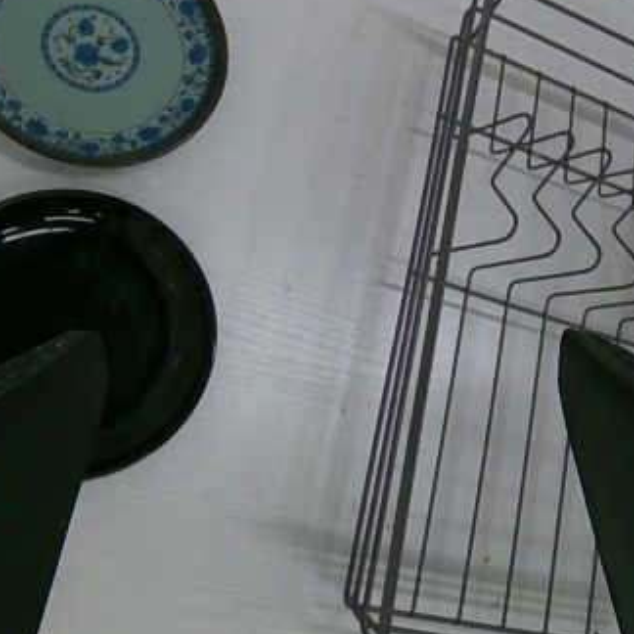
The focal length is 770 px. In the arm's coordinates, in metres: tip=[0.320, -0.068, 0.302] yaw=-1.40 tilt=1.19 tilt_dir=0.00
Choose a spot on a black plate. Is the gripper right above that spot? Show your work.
Black plate: at (51, 263)
Going straight down, the gripper lands at: (136, 427)
Offset right in the image ≈ -0.050 m
Offset up in the image ≈ 0.084 m
Image right, in the arm's axes = (cos(yaw), sin(yaw)) = (cos(-1.40), sin(-1.40)) = (0.170, -0.985)
Image up, in the arm's axes = (-sin(yaw), cos(yaw)) = (0.985, 0.170)
Move = offset right × image right + offset up × image up = -0.050 × (0.170, -0.985) + 0.084 × (0.985, 0.170) = (0.074, 0.064) m
Goal = tip + move = (0.320, -0.068) + (0.074, 0.064) = (0.394, -0.004) m
Length of the move = √(0.074² + 0.064²) = 0.098 m
Lined up (within 0.02 m)? 0.098 ≥ 0.02, so no
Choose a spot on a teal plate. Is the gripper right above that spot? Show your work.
Teal plate: at (87, 42)
Going straight down, the gripper lands at: (136, 427)
Offset right in the image ≈ -0.043 m
Offset up in the image ≈ 0.213 m
Image right, in the arm's axes = (cos(yaw), sin(yaw)) = (cos(-1.40), sin(-1.40)) = (0.170, -0.985)
Image up, in the arm's axes = (-sin(yaw), cos(yaw)) = (0.985, 0.170)
Move = offset right × image right + offset up × image up = -0.043 × (0.170, -0.985) + 0.213 × (0.985, 0.170) = (0.202, 0.079) m
Goal = tip + move = (0.320, -0.068) + (0.202, 0.079) = (0.522, 0.011) m
Length of the move = √(0.202² + 0.079²) = 0.217 m
Lined up (within 0.02 m)? 0.217 ≥ 0.02, so no
